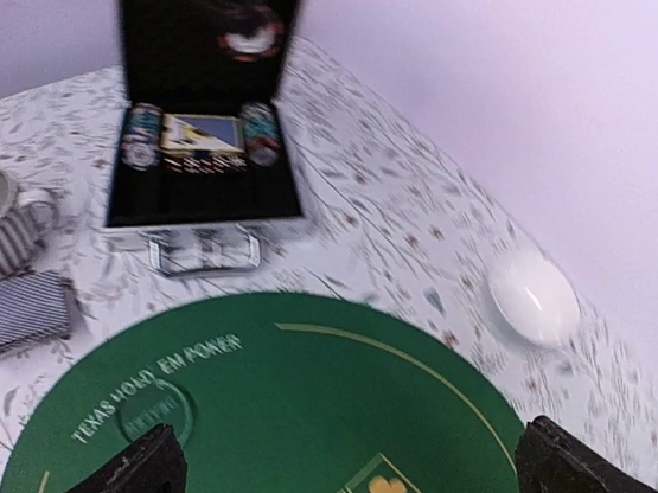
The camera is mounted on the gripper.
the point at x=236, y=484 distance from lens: 26 cm
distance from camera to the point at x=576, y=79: 39 cm
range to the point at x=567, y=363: 40 cm
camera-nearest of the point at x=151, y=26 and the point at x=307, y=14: the point at x=151, y=26
